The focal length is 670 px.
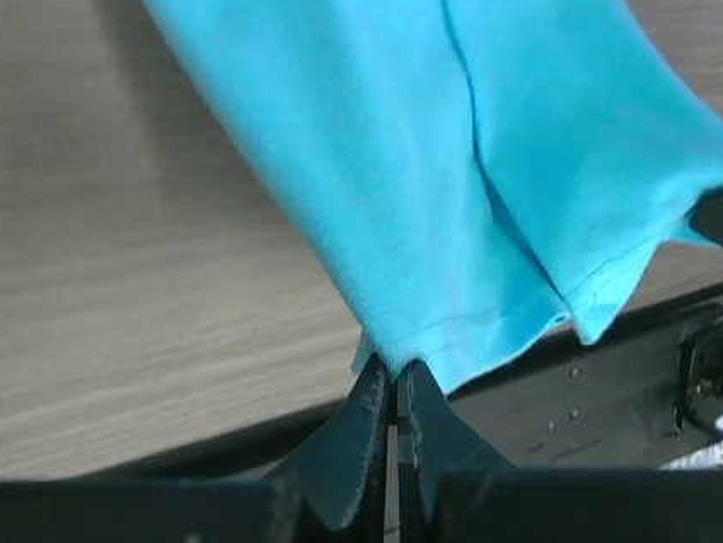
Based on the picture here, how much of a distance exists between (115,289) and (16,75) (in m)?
0.074

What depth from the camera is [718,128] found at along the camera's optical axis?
22.9cm

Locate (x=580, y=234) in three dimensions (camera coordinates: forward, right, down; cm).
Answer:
(22.0, 7.4, -1.2)

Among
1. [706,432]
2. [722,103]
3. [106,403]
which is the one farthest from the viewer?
[706,432]

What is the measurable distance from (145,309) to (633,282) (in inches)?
6.84

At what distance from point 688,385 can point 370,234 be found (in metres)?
0.321

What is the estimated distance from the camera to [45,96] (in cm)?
21.6

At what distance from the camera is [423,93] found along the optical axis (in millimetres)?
235

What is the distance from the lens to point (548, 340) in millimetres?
351

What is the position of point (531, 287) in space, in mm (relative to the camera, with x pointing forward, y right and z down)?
(218, 56, 5)

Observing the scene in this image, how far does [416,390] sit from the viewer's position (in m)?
0.122

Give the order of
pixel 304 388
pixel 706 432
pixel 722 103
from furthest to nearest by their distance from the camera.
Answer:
pixel 706 432 → pixel 722 103 → pixel 304 388

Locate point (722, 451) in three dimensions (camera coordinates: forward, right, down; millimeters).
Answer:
(457, 260, 130)

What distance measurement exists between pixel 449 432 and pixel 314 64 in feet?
0.434

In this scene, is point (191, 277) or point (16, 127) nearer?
point (16, 127)

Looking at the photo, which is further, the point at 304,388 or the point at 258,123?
the point at 304,388

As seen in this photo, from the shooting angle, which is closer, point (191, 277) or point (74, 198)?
point (74, 198)

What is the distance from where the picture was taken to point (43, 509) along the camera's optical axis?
3.4 centimetres

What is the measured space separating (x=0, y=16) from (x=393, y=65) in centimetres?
11.8

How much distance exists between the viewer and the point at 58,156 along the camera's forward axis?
0.727 feet

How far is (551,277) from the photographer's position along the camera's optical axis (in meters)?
0.217

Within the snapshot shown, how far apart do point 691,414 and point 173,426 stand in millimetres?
329

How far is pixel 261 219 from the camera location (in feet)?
0.848
